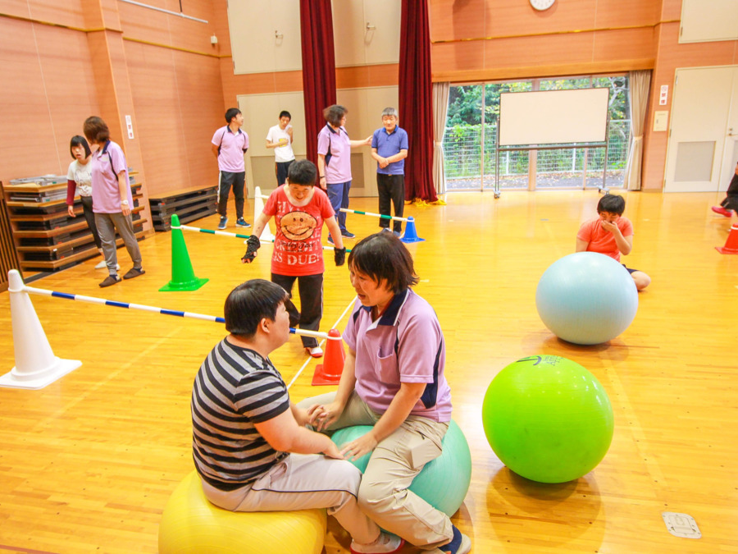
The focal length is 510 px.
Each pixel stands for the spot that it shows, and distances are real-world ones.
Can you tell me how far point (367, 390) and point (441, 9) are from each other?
31.9 feet

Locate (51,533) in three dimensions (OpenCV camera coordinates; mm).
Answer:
(-1374, 1109, 2210)

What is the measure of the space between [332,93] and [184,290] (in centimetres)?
624

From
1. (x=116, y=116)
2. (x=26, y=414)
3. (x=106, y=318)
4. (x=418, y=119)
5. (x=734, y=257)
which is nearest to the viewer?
(x=26, y=414)

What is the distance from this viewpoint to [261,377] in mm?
1639

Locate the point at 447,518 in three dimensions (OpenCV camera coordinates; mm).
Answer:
(302, 932, 1993)

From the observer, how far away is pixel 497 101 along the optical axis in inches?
414

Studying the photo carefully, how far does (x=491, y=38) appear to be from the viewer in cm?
992

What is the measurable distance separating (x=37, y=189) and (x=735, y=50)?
11221mm

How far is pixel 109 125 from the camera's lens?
7.57 meters

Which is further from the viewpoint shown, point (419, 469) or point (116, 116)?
point (116, 116)

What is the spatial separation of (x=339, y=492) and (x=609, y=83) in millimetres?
10478

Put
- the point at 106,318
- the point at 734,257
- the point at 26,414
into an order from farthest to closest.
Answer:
1. the point at 734,257
2. the point at 106,318
3. the point at 26,414

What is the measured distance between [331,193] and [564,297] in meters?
3.98

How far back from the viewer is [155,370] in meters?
3.69

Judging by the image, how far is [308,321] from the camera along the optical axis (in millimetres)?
3732

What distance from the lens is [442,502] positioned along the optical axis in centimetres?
203

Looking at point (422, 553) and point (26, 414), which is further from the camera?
point (26, 414)

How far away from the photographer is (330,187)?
6.85 m

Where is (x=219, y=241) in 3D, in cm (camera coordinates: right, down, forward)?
(-222, -52, 762)

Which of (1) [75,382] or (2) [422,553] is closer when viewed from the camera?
(2) [422,553]

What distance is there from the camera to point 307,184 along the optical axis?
3.35 m

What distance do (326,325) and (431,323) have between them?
2.52 metres
